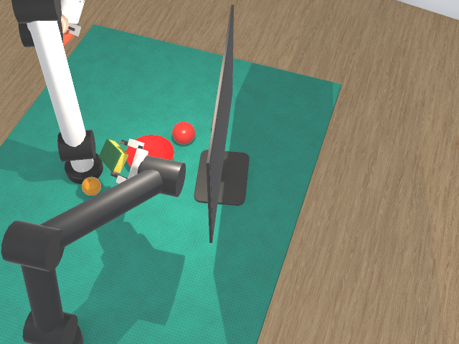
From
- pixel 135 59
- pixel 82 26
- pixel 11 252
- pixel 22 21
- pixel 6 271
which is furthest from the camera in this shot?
pixel 82 26

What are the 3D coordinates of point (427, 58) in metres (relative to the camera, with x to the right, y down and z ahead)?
(1.155, -0.664, 3.366)

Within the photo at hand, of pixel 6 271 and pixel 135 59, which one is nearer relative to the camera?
pixel 6 271

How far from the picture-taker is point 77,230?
1.362 m

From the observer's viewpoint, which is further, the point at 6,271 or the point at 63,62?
the point at 6,271

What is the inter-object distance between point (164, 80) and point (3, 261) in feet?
2.955

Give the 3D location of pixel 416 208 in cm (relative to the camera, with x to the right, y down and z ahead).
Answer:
(88.7, 17.2, 273.5)

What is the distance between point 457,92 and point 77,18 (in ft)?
7.230

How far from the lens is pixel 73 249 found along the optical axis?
70.23 inches

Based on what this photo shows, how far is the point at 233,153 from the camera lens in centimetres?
200.5

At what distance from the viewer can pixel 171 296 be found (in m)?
1.691

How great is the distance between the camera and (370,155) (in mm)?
2924

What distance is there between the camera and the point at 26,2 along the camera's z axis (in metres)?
1.439

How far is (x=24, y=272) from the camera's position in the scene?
1339 millimetres

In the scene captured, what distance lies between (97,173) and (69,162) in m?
0.108

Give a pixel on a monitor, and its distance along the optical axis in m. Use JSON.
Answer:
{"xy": [232, 160], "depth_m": 1.986}

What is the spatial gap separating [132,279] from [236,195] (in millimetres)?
435

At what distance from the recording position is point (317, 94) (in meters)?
2.193
